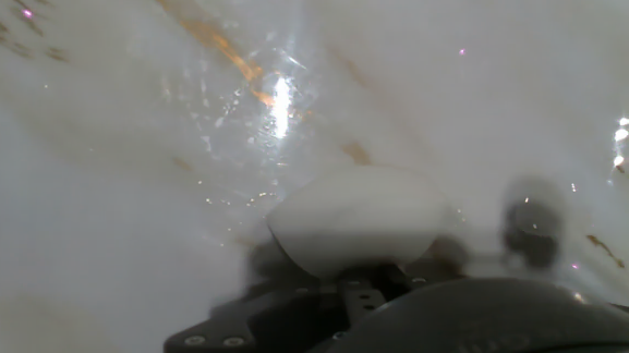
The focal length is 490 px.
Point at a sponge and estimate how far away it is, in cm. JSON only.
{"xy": [360, 220], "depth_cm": 19.3}
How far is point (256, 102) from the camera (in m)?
0.217
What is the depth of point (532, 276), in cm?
21.9
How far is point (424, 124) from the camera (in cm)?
21.9
